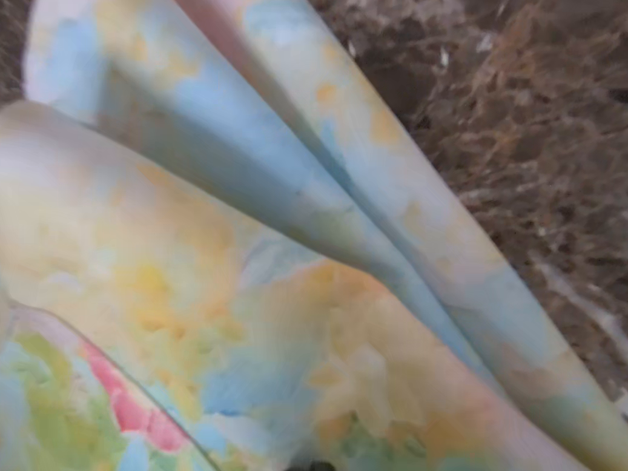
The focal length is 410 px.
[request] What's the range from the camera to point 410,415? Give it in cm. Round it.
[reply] 8 centimeters.
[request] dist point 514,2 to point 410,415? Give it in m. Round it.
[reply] 0.08 meters.
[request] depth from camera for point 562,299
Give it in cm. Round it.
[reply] 9 centimeters.
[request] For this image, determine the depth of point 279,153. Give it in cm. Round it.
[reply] 9 centimeters.
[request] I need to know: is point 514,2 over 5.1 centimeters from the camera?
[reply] Yes.
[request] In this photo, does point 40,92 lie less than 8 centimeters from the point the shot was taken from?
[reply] No.
